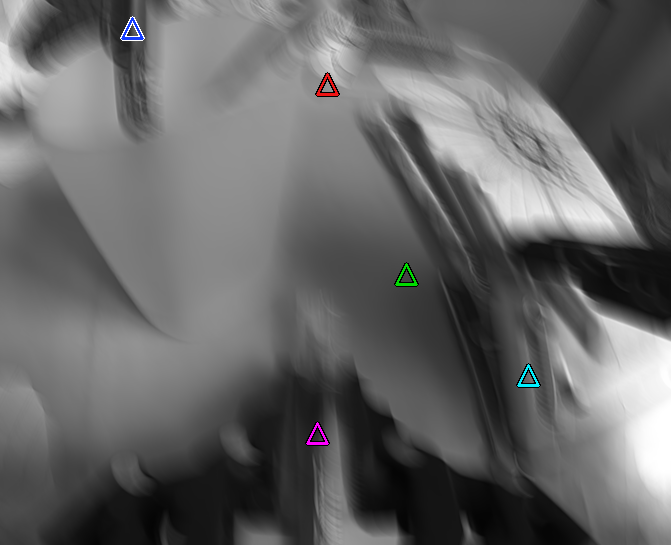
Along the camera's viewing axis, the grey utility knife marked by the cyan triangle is 13.0 centimetres out.
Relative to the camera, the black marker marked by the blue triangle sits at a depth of 7.2 centimetres.
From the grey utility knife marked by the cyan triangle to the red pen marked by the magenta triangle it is 9.1 centimetres.
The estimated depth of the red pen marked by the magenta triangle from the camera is 11.1 centimetres.
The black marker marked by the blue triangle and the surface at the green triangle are 14.8 centimetres apart.
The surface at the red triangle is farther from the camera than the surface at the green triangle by 7.2 centimetres.
